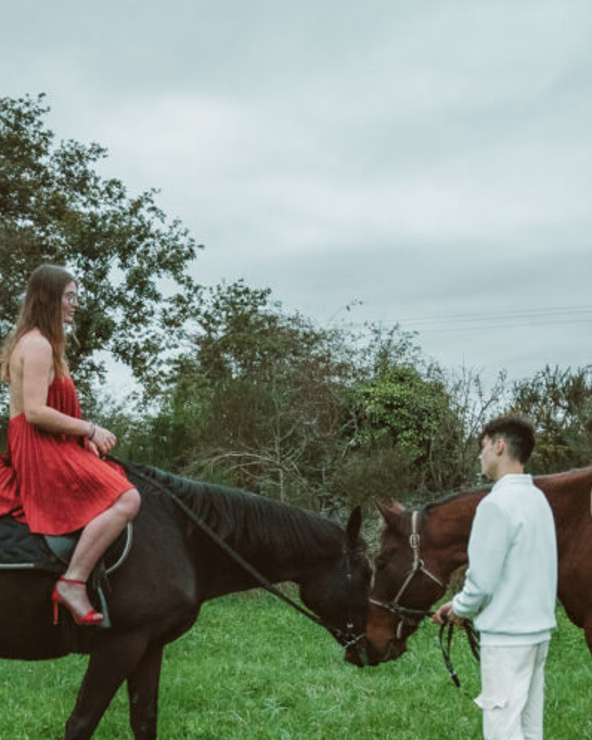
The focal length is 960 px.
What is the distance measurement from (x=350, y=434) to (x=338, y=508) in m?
1.83

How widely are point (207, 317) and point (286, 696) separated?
73.4ft

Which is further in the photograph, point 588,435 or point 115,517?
point 588,435

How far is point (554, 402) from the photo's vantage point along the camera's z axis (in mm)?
14641

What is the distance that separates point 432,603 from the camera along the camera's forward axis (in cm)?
591

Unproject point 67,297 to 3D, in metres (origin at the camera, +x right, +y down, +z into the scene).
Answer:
(-1.21, -0.37, 5.32)

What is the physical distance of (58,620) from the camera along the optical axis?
5264 millimetres

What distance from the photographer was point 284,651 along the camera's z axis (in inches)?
393

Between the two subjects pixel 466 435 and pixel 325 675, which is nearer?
pixel 325 675

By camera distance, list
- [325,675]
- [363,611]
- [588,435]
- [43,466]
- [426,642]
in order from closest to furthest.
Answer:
[43,466]
[363,611]
[325,675]
[426,642]
[588,435]

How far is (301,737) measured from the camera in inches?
257

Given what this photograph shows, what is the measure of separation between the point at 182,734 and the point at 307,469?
8.89 meters

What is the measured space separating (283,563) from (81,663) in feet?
14.5

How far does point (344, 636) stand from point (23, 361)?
2.68 metres

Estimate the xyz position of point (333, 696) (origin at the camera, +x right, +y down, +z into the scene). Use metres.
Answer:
(0.32, 2.73, 7.80)

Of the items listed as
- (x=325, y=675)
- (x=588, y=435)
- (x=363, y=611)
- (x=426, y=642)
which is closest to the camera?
(x=363, y=611)

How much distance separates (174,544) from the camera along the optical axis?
5582 mm

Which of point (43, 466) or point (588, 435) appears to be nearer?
point (43, 466)

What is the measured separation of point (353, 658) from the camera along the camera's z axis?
5.96 metres

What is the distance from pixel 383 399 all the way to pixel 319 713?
905 centimetres

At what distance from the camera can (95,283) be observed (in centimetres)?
2731

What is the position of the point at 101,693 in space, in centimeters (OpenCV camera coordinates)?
(-104, 174, 512)

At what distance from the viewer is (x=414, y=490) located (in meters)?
15.0
